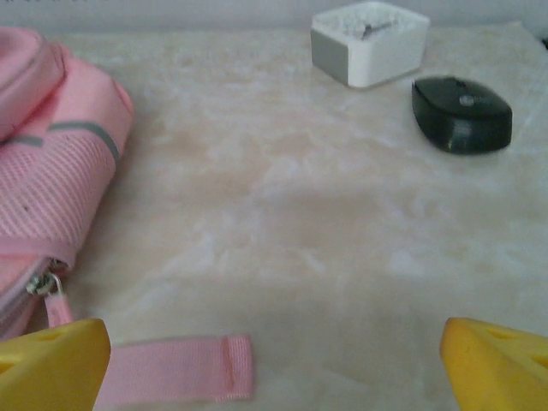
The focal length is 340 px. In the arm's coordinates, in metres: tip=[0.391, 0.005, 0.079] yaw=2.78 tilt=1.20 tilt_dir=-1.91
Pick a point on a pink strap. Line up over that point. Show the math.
Pink strap: at (175, 368)
Where the gripper would land: (285, 401)
Gap right in the image ~ -0.050 m
Gap up in the image ~ 0.014 m
Image right, in the arm's axes = (cos(yaw), sin(yaw)) = (cos(2.78), sin(2.78)) = (-0.935, 0.354)
Image up, in the arm's axes = (-sin(yaw), cos(yaw)) = (-0.354, -0.935)
Move = gap right * image right + gap up * image up = -0.050 * (-0.935, 0.354) + 0.014 * (-0.354, -0.935) = (0.042, -0.031) m
Goal = tip + move = (0.391, 0.005) + (0.042, -0.031) = (0.433, -0.026) m
Distance to move = sqrt(0.042**2 + (-0.031)**2) = 0.052 m
Lined up already (within 0.02 m)? 0.052 >= 0.02, so no
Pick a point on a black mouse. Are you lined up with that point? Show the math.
Black mouse: at (462, 111)
Where the gripper would land: (285, 401)
Gap right in the image ~ 0.128 m
Gap up in the image ~ 0.169 m
Image right, in the arm's axes = (cos(yaw), sin(yaw)) = (cos(2.78), sin(2.78)) = (-0.935, 0.354)
Image up, in the arm's axes = (-sin(yaw), cos(yaw)) = (-0.354, -0.935)
Move = gap right * image right + gap up * image up = 0.128 * (-0.935, 0.354) + 0.169 * (-0.354, -0.935) = (-0.180, -0.113) m
Goal = tip + move = (0.391, 0.005) + (-0.180, -0.113) = (0.211, -0.108) m
Distance to move = sqrt((-0.180)**2 + (-0.113)**2) = 0.213 m
Lined up (within 0.02 m)? 0.213 >= 0.02, so no
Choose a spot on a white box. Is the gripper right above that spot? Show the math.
White box: at (371, 43)
Where the gripper would land: (285, 401)
Gap right in the image ~ 0.079 m
Gap up in the image ~ 0.251 m
Image right, in the arm's axes = (cos(yaw), sin(yaw)) = (cos(2.78), sin(2.78)) = (-0.935, 0.354)
Image up, in the arm's axes = (-sin(yaw), cos(yaw)) = (-0.354, -0.935)
Move = gap right * image right + gap up * image up = 0.079 * (-0.935, 0.354) + 0.251 * (-0.354, -0.935) = (-0.163, -0.207) m
Goal = tip + move = (0.391, 0.005) + (-0.163, -0.207) = (0.228, -0.202) m
Distance to move = sqrt((-0.163)**2 + (-0.207)**2) = 0.263 m
Lined up (within 0.02 m)? 0.263 >= 0.02, so no
